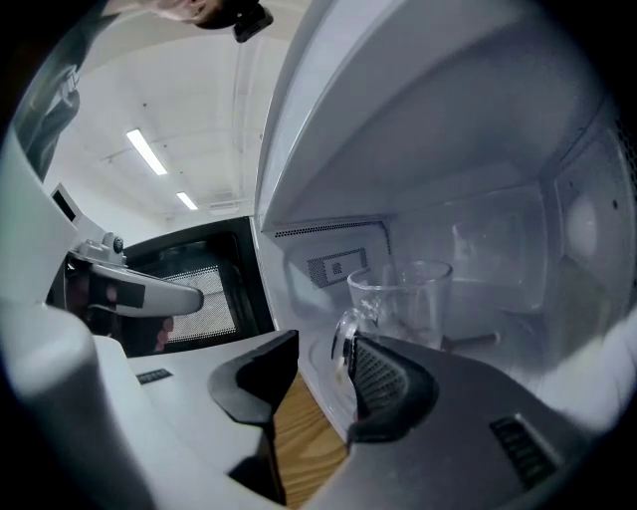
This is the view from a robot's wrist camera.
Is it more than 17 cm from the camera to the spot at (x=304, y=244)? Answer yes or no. yes
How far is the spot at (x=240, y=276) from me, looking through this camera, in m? 0.210 m
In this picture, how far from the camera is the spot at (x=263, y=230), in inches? 8.0 in
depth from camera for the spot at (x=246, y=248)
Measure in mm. 204 mm
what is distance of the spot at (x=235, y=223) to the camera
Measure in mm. 196 mm
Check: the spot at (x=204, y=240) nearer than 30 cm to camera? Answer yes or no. yes
